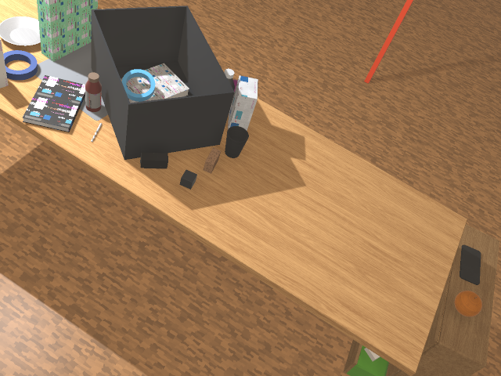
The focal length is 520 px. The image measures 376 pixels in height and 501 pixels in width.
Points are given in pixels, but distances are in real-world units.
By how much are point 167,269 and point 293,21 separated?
85.40 inches

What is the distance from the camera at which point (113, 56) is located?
1687mm

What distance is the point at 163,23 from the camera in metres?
1.664

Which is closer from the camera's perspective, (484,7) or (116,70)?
(116,70)

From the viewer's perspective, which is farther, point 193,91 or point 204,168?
point 193,91

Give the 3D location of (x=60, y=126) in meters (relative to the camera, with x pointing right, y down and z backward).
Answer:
(-0.545, -0.176, -1.494)

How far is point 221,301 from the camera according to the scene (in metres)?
2.215

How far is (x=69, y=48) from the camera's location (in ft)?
5.556

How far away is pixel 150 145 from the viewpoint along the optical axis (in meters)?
1.491

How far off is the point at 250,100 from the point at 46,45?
0.672 metres

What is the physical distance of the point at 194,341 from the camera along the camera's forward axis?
6.828ft

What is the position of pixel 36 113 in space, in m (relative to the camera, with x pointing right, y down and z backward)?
(-0.617, -0.213, -1.500)

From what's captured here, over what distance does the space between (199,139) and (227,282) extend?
912 mm

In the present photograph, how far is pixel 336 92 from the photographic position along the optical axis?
3.276 metres

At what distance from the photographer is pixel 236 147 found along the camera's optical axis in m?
1.554

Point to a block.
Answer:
(188, 179)

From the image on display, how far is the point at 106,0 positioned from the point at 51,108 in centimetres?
203.2

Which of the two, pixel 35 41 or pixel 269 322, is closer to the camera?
pixel 35 41
